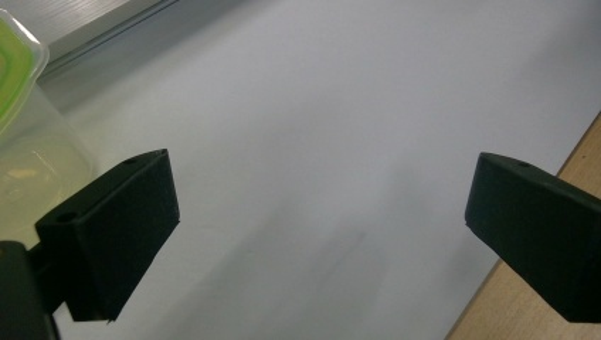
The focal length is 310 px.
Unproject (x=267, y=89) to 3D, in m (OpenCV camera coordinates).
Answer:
(-0.019, -0.045, 0.173)

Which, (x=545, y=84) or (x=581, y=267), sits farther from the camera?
(x=545, y=84)

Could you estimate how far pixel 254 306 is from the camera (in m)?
0.118

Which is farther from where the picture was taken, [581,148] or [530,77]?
[530,77]

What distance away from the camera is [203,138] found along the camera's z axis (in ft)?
0.521

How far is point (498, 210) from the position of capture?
83 mm

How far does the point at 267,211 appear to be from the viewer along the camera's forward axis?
137 millimetres

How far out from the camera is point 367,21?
0.198m

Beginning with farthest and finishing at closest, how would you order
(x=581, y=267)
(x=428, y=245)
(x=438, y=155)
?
(x=438, y=155) → (x=428, y=245) → (x=581, y=267)

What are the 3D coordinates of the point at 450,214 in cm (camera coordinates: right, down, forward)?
(6.4, 1.9, 13.2)

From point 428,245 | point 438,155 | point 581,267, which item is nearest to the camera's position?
point 581,267

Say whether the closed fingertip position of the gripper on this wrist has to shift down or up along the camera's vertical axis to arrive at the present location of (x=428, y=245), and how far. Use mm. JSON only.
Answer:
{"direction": "down", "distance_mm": 29}

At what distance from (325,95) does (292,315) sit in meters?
0.111

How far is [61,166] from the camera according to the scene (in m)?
0.154

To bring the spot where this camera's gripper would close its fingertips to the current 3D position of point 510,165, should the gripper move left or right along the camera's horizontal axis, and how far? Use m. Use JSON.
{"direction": "right", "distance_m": 0.045}

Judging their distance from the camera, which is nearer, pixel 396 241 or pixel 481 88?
pixel 396 241

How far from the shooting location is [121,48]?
0.197 m

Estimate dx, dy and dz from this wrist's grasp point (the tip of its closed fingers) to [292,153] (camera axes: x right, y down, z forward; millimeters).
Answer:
(-14, -10, 40)

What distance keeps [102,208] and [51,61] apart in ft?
0.585

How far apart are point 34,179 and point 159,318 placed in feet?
0.328

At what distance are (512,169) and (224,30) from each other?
0.185 metres

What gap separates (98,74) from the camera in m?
0.186

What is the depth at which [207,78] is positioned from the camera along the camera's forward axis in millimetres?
180

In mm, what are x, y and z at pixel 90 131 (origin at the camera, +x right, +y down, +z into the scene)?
(-114, -21, 165)

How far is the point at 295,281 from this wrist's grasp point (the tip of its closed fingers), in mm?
45

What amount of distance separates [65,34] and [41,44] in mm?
14
